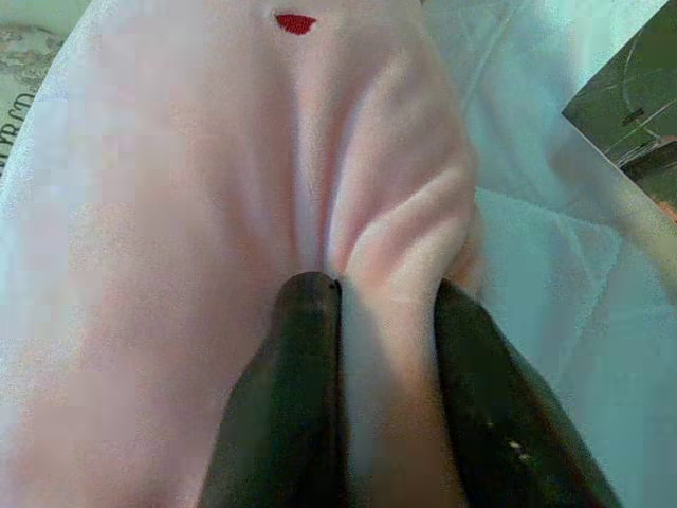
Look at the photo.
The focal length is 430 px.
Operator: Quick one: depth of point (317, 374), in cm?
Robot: Around 6.3 cm
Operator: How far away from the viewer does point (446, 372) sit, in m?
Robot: Around 0.068 m
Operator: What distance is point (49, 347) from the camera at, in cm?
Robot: Around 8.4 cm
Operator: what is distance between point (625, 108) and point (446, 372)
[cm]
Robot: Around 8.4 cm
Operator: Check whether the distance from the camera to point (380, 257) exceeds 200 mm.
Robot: No
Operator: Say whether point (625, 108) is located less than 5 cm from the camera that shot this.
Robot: No
